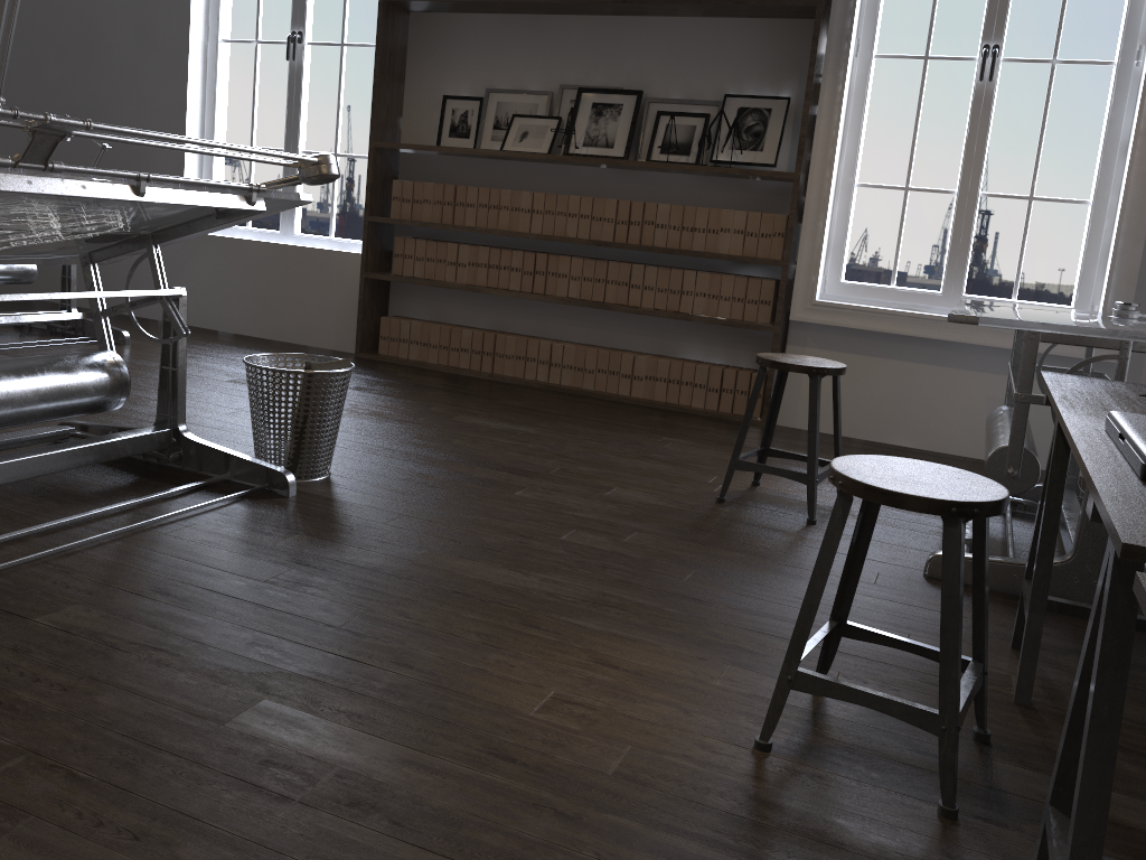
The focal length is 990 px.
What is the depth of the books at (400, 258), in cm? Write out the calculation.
Edges: (404, 237), (400, 275)
Physical span ~ 22.8 cm
Span in the image = sqrt((404 - 400)**2 + (275 - 237)**2) = 38 px
Depth = focal length * physical span / span in the image = 990 * 22.8 / 38 = 594.0 cm
